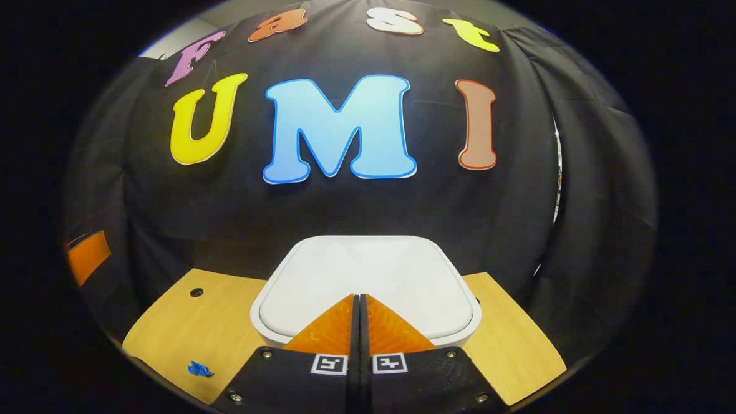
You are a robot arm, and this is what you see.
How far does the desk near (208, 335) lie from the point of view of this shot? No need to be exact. The desk near (208, 335) sits about 0.26 m away.
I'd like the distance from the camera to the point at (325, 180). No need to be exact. Its depth is about 0.42 m.
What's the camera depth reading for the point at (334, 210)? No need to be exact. Depth: 0.44 m.
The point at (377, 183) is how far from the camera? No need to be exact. Estimated at 0.43 m.
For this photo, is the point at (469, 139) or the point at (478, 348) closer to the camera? It looks like the point at (478, 348) is nearer.
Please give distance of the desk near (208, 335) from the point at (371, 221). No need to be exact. Roughly 0.50 m.
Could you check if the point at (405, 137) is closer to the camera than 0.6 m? Yes.
